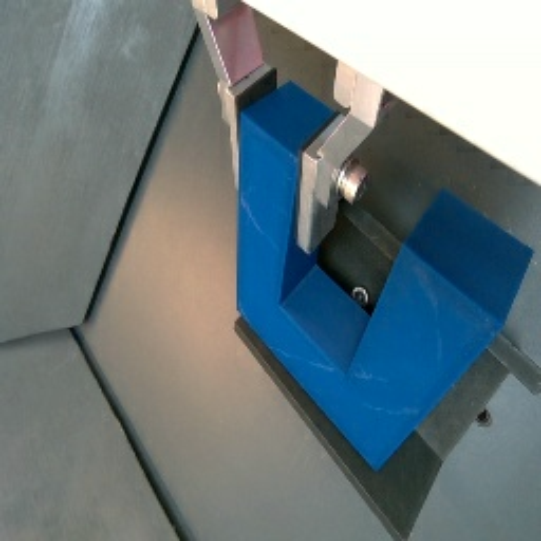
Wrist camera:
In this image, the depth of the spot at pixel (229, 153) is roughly 245 millimetres.
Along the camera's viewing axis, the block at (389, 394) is 129 millimetres out.
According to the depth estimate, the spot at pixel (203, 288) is 255 millimetres from the camera.
